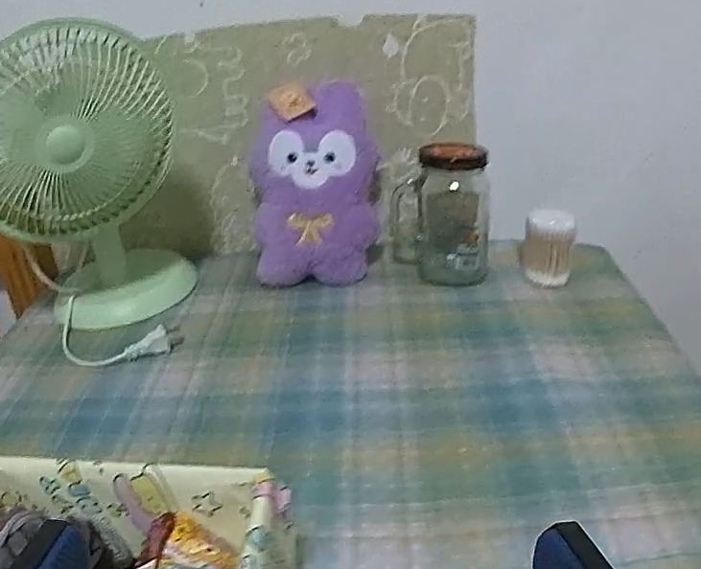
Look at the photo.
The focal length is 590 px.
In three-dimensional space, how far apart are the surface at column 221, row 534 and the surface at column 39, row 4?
That's roughly 26.1 in.
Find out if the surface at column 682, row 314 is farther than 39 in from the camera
no
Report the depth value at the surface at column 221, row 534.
It's about 10.5 in away.
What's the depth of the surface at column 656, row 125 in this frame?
It's roughly 26.1 in from the lens.
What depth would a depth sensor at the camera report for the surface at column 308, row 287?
25.5 in from the camera.
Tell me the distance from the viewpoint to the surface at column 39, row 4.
I'd say 23.6 in.
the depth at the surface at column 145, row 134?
Estimated at 20.3 in.
